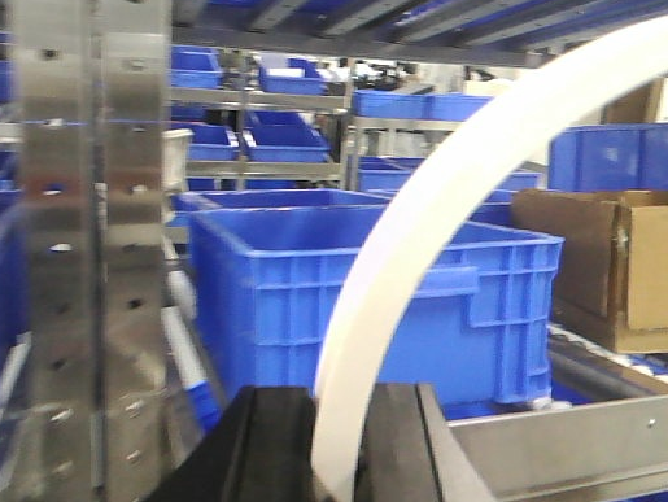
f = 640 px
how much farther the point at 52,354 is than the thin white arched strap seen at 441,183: 43.5 cm.
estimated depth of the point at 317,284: 54.8 cm.
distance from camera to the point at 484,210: 112.4 cm.
